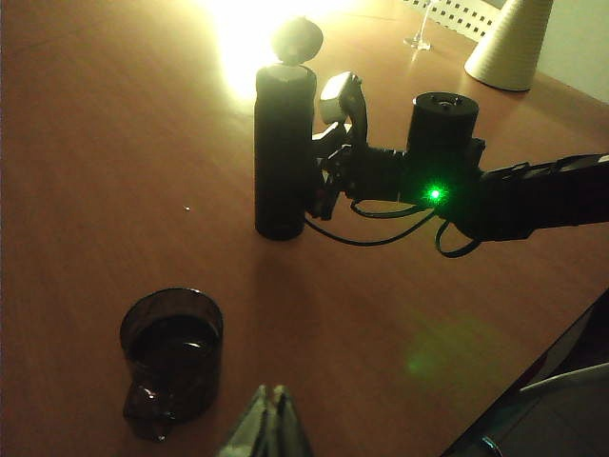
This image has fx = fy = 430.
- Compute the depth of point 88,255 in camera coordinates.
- around 0.507 m
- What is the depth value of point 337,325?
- around 0.484 m
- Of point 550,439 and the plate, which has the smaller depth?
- not in the image
